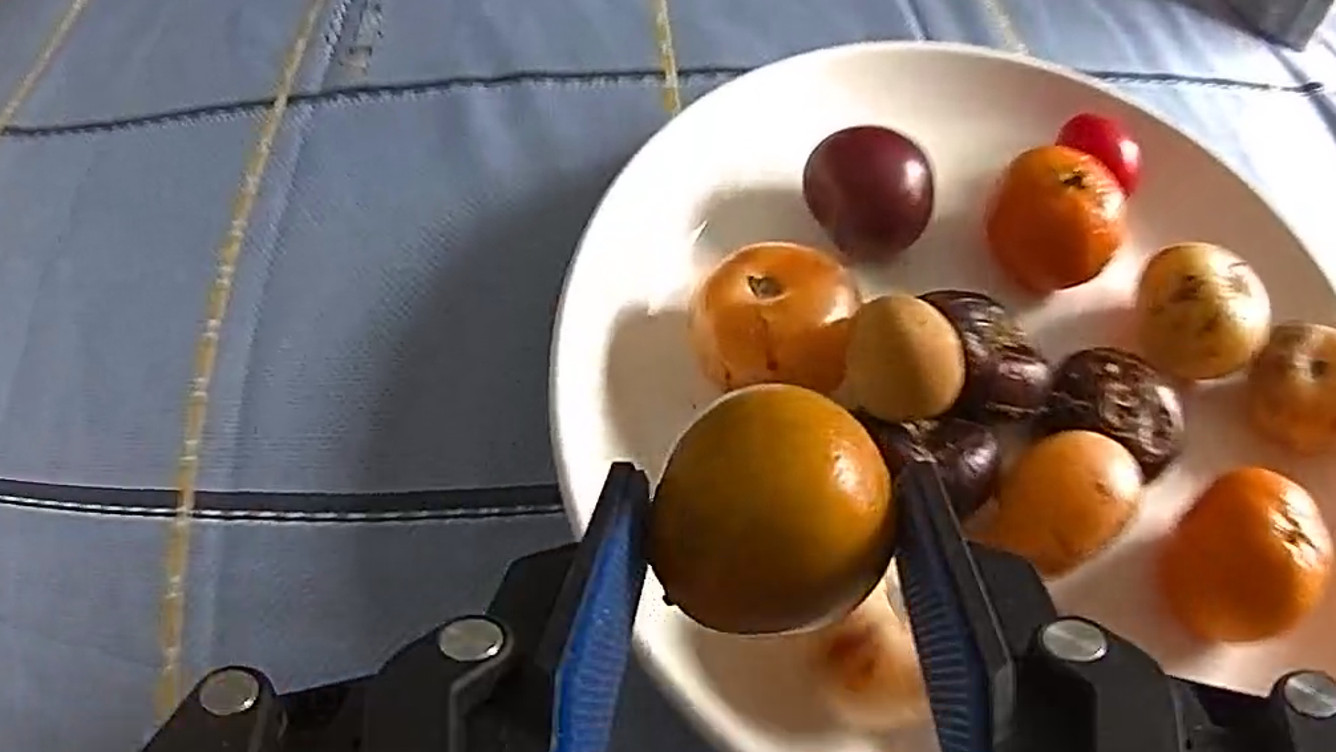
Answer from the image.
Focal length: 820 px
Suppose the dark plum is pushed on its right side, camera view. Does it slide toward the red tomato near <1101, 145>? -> no
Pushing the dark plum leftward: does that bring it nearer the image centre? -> yes
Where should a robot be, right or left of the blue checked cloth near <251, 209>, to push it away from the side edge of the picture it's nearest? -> left
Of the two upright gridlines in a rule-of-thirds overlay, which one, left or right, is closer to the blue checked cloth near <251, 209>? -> left
